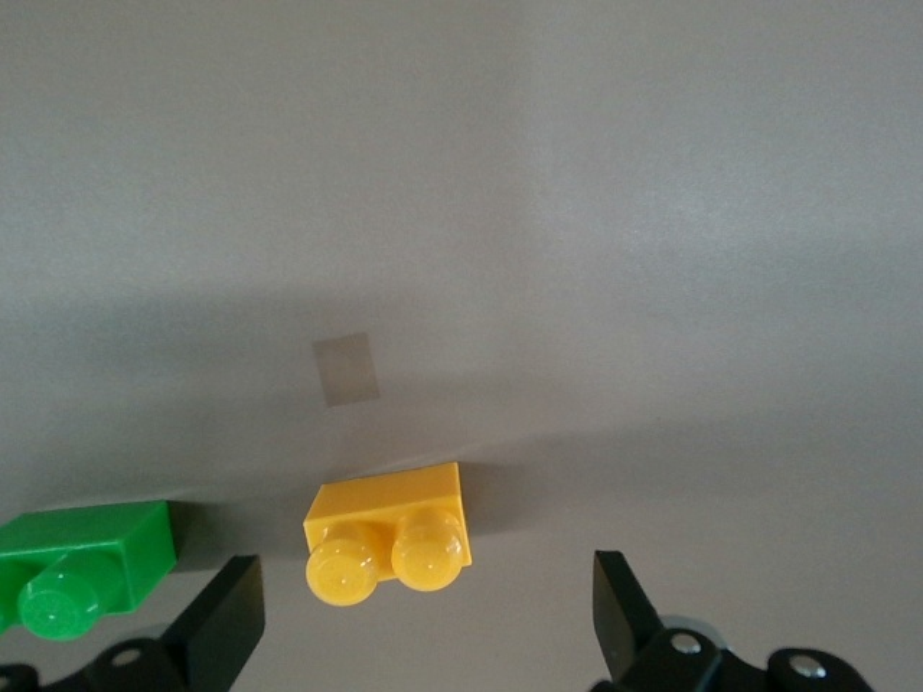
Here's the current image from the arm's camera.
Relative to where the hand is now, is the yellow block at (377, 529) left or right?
left

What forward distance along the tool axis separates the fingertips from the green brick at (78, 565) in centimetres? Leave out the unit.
4.4

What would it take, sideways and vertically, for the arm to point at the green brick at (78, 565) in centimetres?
left 13.7, down 2.3

